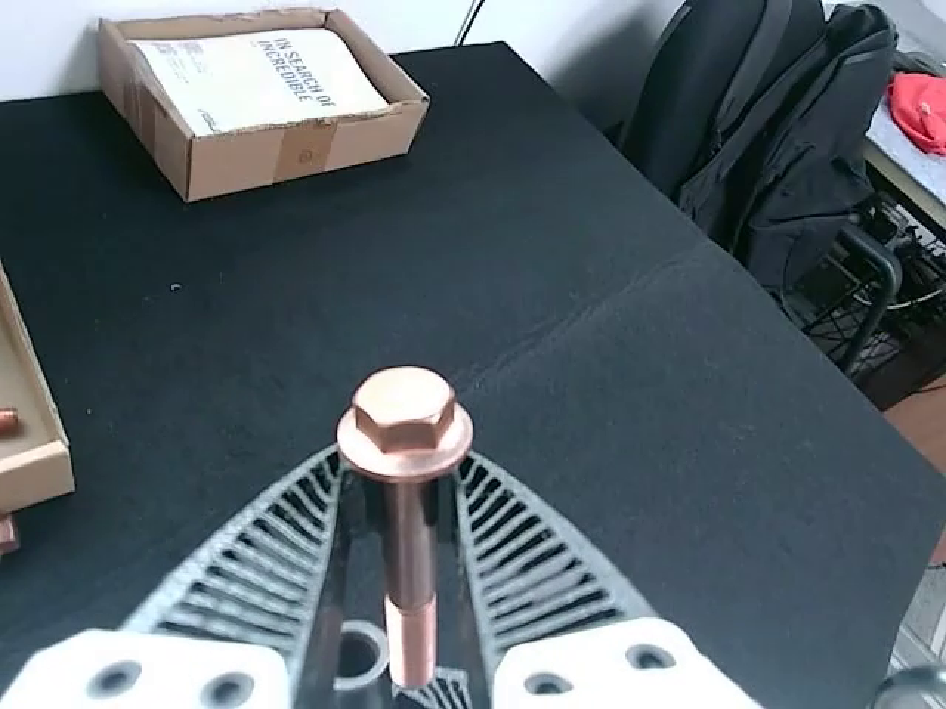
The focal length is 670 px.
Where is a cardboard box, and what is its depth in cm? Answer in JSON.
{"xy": [212, 166], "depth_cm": 37.6}
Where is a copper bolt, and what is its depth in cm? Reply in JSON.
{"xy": [405, 432], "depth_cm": 10.9}
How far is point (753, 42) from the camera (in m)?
0.668
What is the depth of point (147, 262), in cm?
35.8
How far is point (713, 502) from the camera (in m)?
0.428
